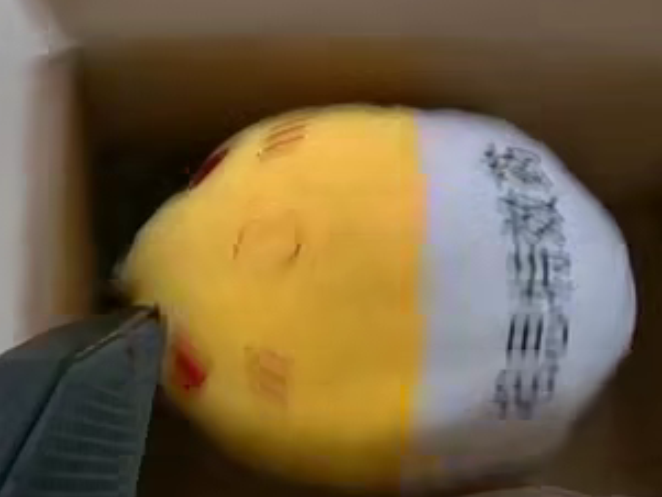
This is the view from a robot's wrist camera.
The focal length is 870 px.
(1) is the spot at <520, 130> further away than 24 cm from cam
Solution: No
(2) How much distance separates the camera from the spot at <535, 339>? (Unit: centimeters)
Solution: 15.1 cm.
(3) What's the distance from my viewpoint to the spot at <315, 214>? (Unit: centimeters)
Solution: 14.9 cm or so.
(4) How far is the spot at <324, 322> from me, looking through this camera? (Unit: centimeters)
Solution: 14.6 cm from the camera.
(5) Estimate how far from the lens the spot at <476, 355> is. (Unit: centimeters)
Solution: 14.8 cm, roughly.
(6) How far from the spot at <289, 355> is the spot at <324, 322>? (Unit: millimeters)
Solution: Close to 8 mm.
